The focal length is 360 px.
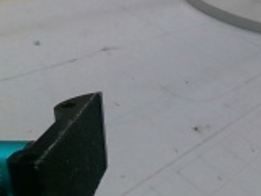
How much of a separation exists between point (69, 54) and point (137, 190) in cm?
15.0

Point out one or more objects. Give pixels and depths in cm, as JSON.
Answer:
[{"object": "stand", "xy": [255, 3], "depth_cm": 44.5}]

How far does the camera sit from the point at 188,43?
0.348 meters

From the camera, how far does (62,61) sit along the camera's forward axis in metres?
0.288

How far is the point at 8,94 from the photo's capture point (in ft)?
0.804

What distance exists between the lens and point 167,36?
35.4cm

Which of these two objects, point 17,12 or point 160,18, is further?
point 160,18

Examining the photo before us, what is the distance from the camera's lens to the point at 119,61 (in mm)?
299

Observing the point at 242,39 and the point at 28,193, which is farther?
the point at 242,39

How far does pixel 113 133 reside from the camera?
0.729ft

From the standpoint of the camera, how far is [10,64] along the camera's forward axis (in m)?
0.276

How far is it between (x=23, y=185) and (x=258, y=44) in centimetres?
34.2

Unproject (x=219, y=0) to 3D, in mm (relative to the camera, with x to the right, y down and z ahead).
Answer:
(112, -122, 434)

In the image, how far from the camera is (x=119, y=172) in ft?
0.643

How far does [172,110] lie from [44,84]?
9.0 cm

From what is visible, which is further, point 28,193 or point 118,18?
point 118,18

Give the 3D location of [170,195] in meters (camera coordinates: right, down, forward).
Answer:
(0.021, 0.051, 0.186)

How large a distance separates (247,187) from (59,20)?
0.240m
